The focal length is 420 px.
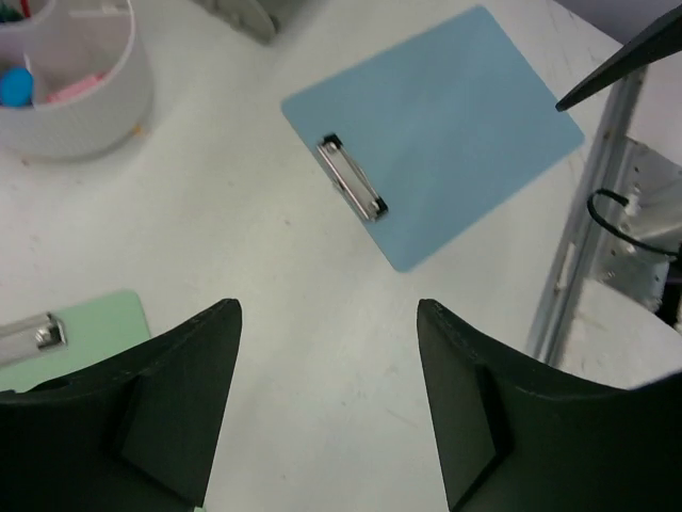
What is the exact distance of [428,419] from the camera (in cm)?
38.0

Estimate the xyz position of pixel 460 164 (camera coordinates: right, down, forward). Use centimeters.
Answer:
(12.8, -10.6, 45.5)

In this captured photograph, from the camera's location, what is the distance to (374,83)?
45.5 cm

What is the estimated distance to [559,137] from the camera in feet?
1.631

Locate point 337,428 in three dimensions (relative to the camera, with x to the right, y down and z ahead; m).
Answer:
(-0.006, 0.144, 0.361)

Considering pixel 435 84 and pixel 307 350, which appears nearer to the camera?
pixel 307 350

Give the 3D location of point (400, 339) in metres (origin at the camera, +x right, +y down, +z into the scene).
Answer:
(0.053, 0.073, 0.393)

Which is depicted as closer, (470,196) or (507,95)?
(470,196)

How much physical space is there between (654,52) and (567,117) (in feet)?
1.169

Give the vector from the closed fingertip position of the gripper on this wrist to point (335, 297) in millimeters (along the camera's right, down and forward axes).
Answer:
(-2, 16, 239)

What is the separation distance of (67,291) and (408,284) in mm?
298

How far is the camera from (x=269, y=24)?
40.9 centimetres

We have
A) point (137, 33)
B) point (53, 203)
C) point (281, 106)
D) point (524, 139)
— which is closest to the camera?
point (137, 33)

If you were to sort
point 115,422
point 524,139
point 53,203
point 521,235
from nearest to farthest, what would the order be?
1. point 115,422
2. point 53,203
3. point 521,235
4. point 524,139

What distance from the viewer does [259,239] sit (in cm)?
38.5

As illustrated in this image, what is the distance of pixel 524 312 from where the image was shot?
1.411 ft

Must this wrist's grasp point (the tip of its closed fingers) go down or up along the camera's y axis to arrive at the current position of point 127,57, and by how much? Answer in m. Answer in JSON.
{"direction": "up", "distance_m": 0.166}

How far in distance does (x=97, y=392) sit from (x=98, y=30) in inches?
13.73

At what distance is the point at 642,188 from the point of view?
19.03 inches

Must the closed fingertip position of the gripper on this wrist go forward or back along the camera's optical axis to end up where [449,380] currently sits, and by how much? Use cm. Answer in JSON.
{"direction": "back", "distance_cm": 4.6}

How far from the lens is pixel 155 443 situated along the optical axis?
3.26 inches

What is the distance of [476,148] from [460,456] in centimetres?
42.6

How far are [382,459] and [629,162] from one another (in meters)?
0.452

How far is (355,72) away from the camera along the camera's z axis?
45.3 cm

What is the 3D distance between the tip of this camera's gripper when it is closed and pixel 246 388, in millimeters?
235

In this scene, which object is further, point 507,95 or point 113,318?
point 507,95

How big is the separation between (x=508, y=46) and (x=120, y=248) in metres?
0.499
